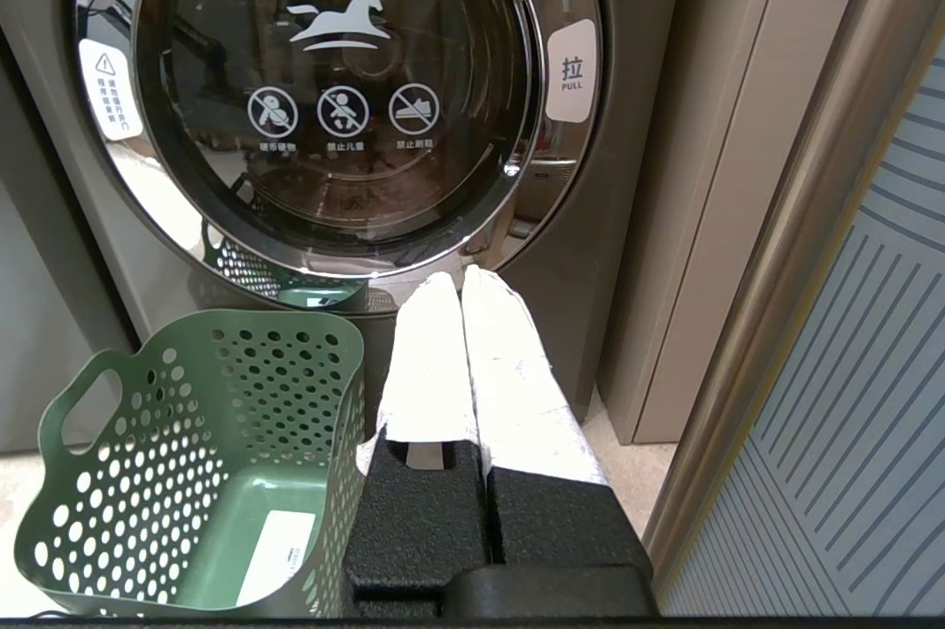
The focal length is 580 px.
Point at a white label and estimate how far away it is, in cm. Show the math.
Location: (104, 68)
Edge pixels: (99, 43), (121, 138)
Apparent size = sqrt((121 - 99)**2 + (138 - 43)**2) = 98 px
Physical size ~ 9.2 cm
Distance from the camera = focal length * physical size / apparent size = 580 * 9.2 / 98 = 54.4 cm
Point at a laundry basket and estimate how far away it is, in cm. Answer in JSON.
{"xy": [187, 521], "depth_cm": 78.3}
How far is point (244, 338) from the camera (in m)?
0.775
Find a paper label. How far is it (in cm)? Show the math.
Location: (573, 42)
Edge pixels: (548, 70), (599, 71)
Apparent size = sqrt((599 - 548)**2 + (71 - 70)**2) = 51 px
Physical size ~ 5.2 cm
Distance from the camera = focal length * physical size / apparent size = 580 * 5.2 / 51 = 59.1 cm
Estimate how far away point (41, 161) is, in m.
0.686
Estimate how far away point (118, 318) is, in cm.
83.8
